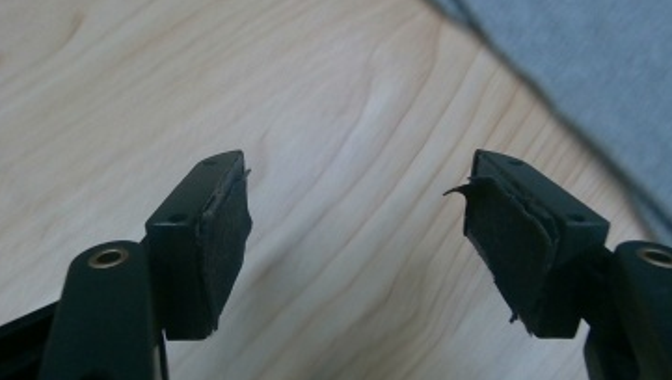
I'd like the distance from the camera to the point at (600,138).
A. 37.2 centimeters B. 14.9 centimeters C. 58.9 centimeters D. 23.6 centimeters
B. 14.9 centimeters
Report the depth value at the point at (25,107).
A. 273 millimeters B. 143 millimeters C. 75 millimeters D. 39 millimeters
B. 143 millimeters
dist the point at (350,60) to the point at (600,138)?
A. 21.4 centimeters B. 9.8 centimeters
B. 9.8 centimeters
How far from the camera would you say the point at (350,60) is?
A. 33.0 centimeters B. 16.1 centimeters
B. 16.1 centimeters
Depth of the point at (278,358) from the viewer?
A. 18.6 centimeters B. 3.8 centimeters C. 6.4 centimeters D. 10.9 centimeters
D. 10.9 centimeters
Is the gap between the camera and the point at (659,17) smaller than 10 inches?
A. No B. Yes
B. Yes
